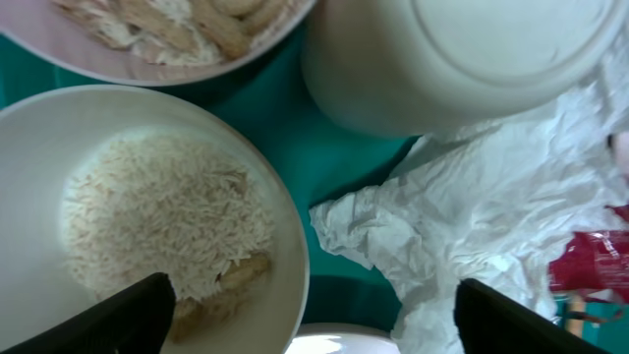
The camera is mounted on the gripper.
**Looking at this frame, how far are the fingertips from the white round bowl seen at 55,126 in cm?**
10.0cm

